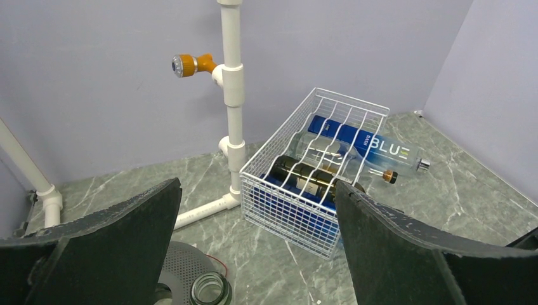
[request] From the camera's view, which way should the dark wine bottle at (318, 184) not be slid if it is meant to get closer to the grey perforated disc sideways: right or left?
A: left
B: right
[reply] B
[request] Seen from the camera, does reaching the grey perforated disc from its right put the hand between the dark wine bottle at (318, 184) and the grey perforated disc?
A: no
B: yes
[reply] B
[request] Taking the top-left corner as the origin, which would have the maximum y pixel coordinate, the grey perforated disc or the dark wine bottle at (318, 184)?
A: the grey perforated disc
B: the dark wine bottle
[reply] A
